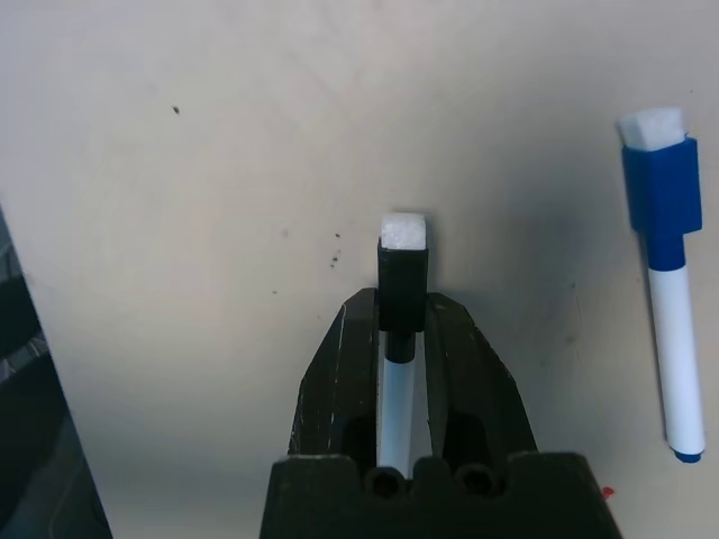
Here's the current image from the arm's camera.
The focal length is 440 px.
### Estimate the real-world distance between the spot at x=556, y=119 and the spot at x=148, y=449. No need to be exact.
7 inches

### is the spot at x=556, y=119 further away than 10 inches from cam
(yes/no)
no

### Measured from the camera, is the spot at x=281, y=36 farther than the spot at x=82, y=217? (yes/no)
no

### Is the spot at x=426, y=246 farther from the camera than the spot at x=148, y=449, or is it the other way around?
The spot at x=148, y=449 is more distant.

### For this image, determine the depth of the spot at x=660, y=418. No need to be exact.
Close to 6 inches.

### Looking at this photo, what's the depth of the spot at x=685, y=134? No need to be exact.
Its depth is about 4 inches.

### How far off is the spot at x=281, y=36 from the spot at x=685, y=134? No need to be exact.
4 inches

